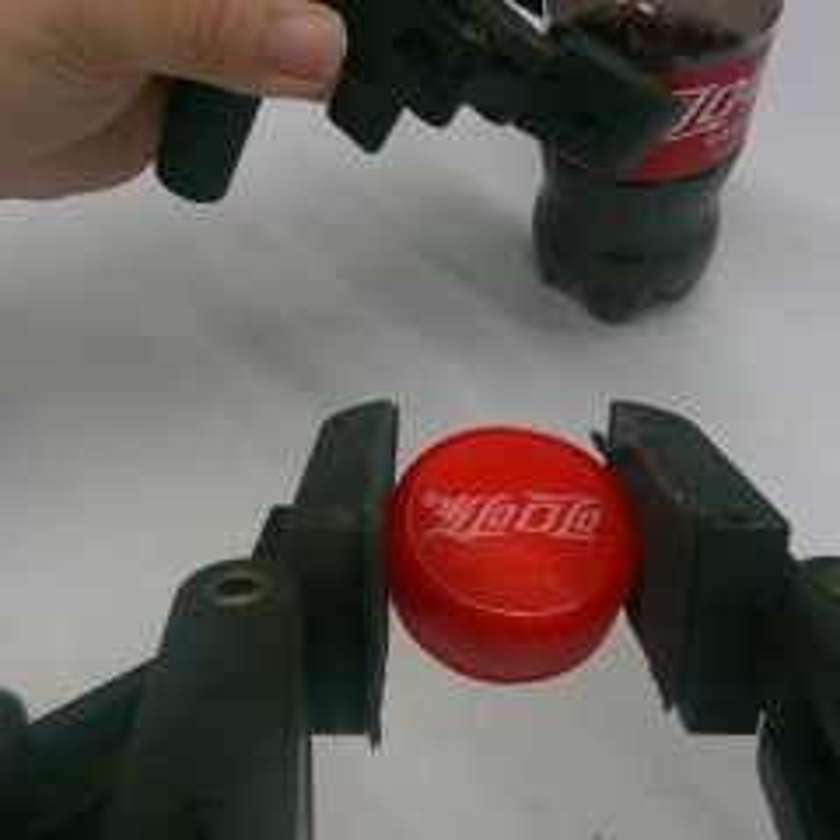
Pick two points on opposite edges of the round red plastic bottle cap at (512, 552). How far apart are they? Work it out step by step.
Physical size ≈ 3.0 cm
Edges: (512, 428), (512, 684)
Apparent size = 684 − 428 = 256 px
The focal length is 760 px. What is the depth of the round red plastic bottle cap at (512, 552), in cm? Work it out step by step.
Depth = focal length × physical size / apparent size = 760 × 3.0 / 256 = 8.9 cm
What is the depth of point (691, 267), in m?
0.25
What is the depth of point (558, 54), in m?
0.17
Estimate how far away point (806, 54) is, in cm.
35.0
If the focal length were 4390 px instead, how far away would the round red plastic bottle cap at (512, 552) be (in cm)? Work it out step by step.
Depth = focal length × physical size / apparent size = 4390 × 3.0 / 256 = 51.4 cm
